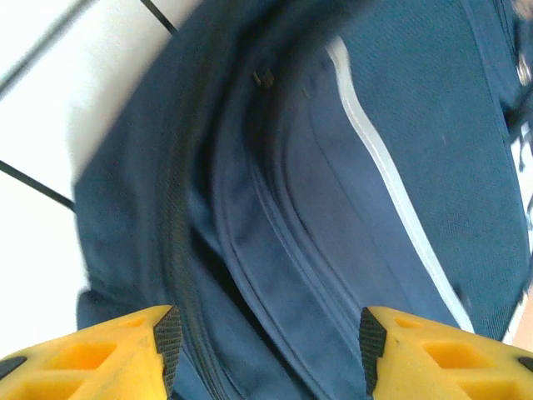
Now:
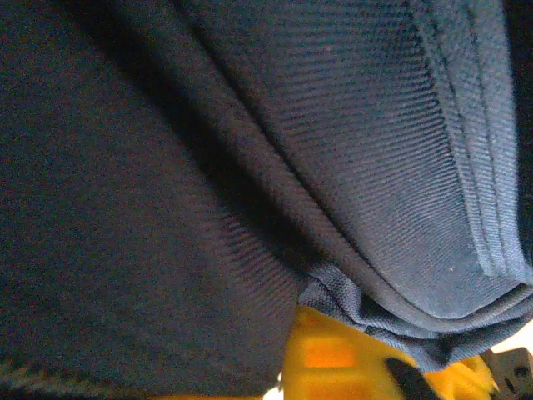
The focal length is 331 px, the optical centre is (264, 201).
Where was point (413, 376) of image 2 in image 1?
on the gripper
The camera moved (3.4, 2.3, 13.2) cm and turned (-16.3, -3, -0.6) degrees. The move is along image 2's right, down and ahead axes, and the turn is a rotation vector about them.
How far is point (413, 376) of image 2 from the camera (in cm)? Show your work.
Match in image 1: it moves with the camera, so can't triangulate
Depth by eye ≈ 5.8 cm
